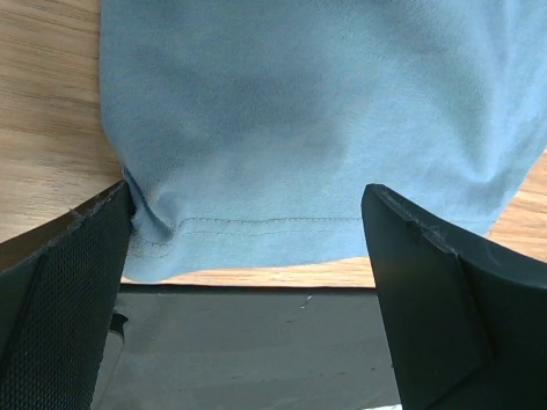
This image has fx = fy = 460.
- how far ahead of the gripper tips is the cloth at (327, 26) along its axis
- 3.4 cm
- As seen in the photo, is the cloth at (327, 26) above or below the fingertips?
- above
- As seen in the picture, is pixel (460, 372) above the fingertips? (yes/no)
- no
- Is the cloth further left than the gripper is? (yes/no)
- no
